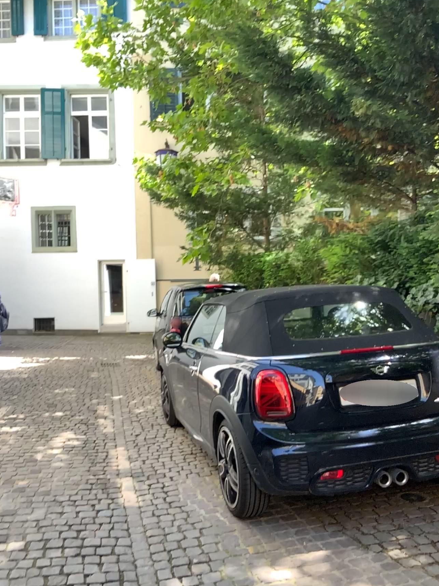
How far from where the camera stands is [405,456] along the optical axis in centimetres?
322

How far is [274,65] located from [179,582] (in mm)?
4252

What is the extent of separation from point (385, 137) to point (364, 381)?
255 cm

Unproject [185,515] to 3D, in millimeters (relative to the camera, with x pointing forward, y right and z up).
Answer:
(3512, -223, -1433)

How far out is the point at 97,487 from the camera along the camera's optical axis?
3995 mm

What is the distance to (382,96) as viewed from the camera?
4.73m

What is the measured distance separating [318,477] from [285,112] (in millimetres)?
3288

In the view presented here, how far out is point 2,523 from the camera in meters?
3.39

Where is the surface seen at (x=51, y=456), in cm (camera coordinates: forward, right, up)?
(467, -144, -140)

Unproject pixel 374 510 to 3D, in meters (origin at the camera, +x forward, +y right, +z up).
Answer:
(3.39, 0.96, -1.35)

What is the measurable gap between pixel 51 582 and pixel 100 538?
1.75 feet

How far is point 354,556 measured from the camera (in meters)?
2.85

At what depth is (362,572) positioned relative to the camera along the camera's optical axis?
2697mm

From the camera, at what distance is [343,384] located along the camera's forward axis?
3250 millimetres

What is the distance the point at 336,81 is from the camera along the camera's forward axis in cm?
468

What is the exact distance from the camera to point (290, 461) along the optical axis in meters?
3.10

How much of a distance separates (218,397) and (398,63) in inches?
113
